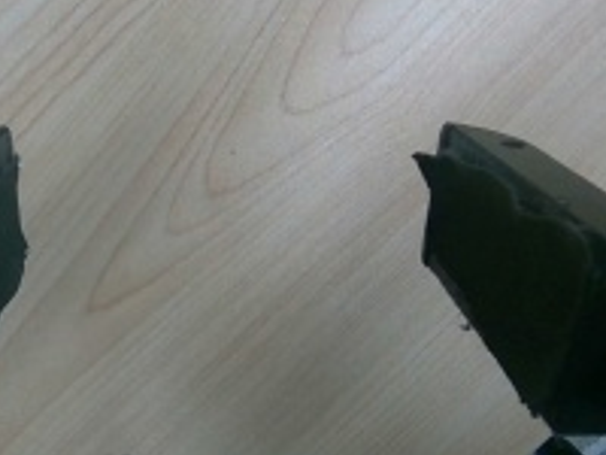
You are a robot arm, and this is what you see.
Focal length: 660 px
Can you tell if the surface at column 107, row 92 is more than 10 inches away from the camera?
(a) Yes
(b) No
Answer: b
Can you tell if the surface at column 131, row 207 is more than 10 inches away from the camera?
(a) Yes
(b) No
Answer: b
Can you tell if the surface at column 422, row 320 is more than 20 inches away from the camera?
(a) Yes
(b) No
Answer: b
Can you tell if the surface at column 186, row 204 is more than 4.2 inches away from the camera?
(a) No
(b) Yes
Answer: b
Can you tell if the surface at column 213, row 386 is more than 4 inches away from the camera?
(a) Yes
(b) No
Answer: a
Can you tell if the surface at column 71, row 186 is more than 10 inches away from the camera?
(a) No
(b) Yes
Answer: a
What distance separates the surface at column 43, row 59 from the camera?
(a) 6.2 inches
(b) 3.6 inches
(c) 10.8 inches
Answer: a
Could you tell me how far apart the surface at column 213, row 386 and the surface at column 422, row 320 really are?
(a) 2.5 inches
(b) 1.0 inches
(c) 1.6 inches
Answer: a
